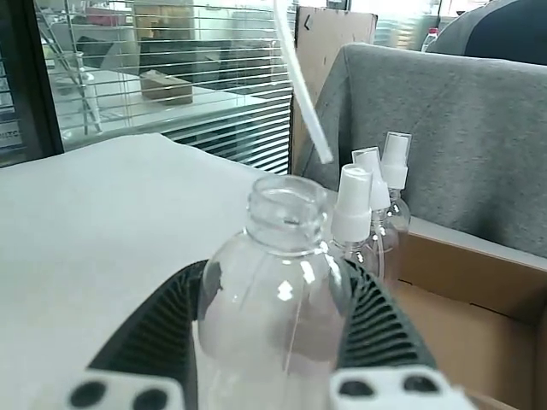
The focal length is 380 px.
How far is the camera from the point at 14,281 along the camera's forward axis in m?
0.314

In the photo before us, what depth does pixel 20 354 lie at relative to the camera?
0.849ft

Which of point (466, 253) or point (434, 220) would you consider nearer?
point (466, 253)

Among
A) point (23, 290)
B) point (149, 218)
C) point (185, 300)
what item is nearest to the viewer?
point (185, 300)

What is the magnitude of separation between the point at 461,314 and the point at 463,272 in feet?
0.123

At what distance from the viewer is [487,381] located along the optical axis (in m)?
0.277

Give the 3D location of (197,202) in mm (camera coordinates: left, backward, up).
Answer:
(108, -484, 4)

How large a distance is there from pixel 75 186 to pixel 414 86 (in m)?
0.414

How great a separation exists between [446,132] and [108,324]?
38.7 centimetres

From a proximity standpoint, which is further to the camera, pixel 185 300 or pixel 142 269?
pixel 142 269

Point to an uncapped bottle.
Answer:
(287, 213)

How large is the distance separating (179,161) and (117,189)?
0.126 meters

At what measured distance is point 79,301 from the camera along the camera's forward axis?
12.16 inches

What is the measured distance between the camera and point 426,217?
0.476 meters

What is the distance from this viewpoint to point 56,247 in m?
0.361

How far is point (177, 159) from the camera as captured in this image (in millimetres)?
586

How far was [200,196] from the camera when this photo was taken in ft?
1.638

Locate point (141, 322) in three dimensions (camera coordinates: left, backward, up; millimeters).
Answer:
(34, -93, -28)
